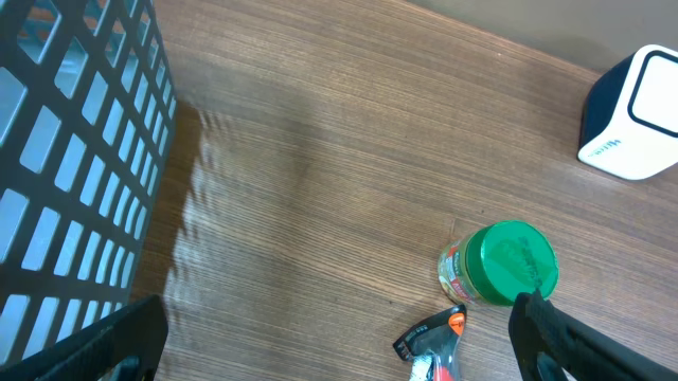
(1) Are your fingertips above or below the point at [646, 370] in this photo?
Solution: above
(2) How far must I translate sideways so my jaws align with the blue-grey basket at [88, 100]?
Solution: left by 12 cm
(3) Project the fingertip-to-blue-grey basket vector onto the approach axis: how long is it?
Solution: ~10 cm
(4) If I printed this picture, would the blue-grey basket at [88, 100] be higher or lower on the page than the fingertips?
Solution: higher
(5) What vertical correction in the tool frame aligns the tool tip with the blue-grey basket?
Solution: up by 4 cm
